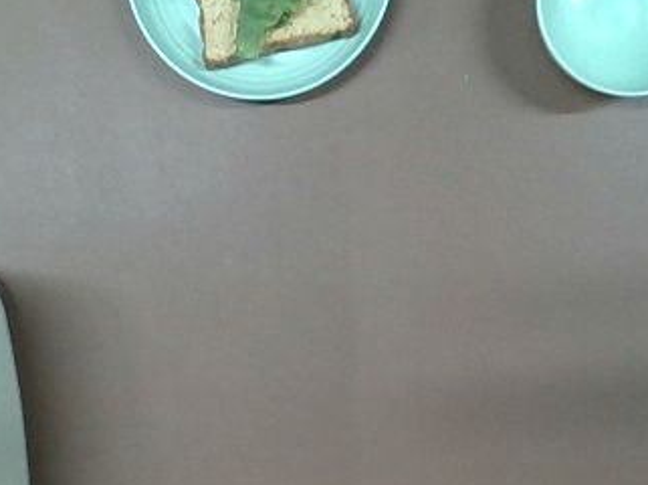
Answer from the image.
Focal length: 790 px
Question: Say whether pixel 170,417 is located less than 0.5 meters from the camera that shot this. Return JSON.
Answer: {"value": false}

Question: If I'm looking through this camera, how far away is pixel 552,352? I need it in m. Return JSON.
Answer: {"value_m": 0.615}

Question: What depth does the camera see pixel 182,247 at? I need it in m. Return JSON.
Answer: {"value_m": 0.622}

Question: Find the distance between pixel 586,91 and the camera. I need it in m. Return JSON.
Answer: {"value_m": 0.605}

